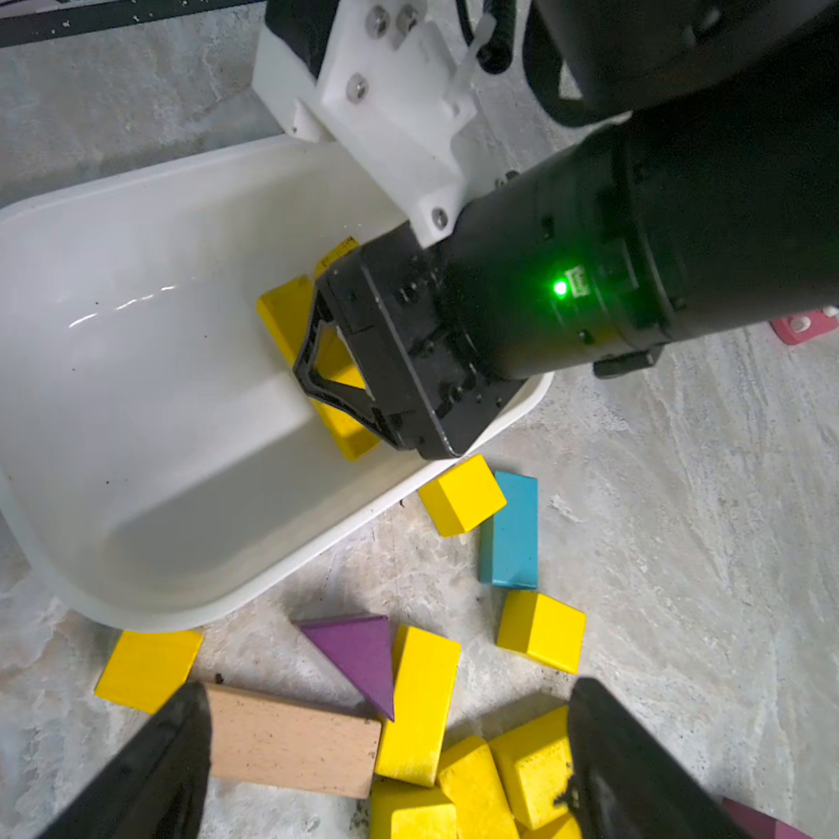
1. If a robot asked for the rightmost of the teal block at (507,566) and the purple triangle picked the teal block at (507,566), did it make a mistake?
no
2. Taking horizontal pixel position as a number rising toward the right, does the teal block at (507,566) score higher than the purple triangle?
yes
